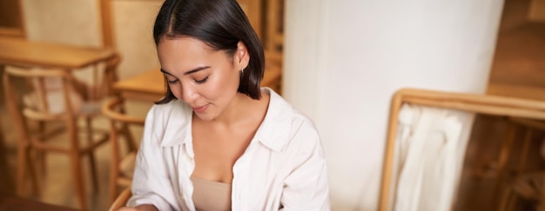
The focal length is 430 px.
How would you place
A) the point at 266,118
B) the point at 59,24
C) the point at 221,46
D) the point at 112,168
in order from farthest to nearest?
the point at 59,24, the point at 112,168, the point at 266,118, the point at 221,46

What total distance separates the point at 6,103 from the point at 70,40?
81cm

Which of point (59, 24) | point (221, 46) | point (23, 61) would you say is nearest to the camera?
point (221, 46)

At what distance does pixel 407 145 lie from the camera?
129 centimetres

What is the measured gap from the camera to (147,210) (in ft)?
3.53

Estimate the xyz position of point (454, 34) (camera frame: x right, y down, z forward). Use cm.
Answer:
(50, -20, 119)

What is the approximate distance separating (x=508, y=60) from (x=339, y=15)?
5.13 ft

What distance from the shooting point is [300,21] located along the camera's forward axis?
1.34 m

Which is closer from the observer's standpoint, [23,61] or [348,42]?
[348,42]

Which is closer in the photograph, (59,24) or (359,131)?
(359,131)

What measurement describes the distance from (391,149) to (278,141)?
1.37 ft

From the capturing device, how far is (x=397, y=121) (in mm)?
1273

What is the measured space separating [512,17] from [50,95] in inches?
99.8

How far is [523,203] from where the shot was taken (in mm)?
2424

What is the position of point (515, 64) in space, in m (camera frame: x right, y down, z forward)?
(1.33, -0.22, 2.37)

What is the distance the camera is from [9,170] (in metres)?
2.79

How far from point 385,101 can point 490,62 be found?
328 mm

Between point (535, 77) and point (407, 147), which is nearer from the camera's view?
point (407, 147)

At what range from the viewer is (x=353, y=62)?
130 centimetres

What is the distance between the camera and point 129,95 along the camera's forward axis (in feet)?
6.97

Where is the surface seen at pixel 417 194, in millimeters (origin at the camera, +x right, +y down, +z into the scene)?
(435, 266, 1299)

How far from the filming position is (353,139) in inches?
54.6

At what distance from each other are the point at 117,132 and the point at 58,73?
40cm
